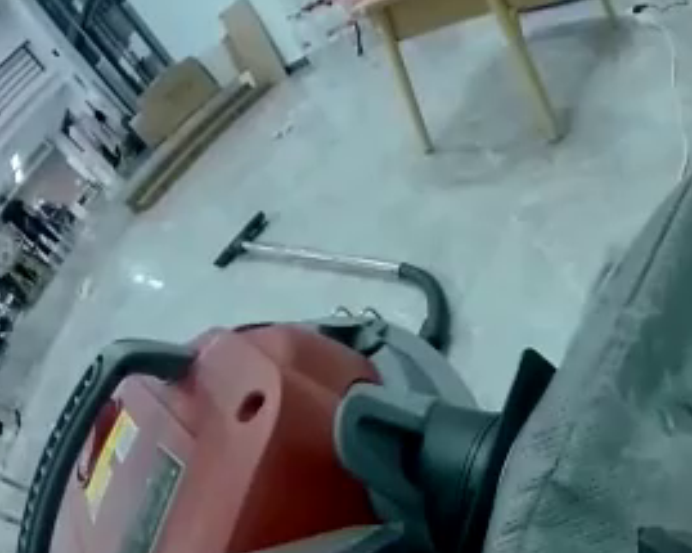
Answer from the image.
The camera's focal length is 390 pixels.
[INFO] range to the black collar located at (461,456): 11 cm.
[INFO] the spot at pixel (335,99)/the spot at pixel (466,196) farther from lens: The spot at pixel (335,99).
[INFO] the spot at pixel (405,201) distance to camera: 106 cm.
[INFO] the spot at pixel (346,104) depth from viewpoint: 210 cm.
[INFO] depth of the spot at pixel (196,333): 135 cm.
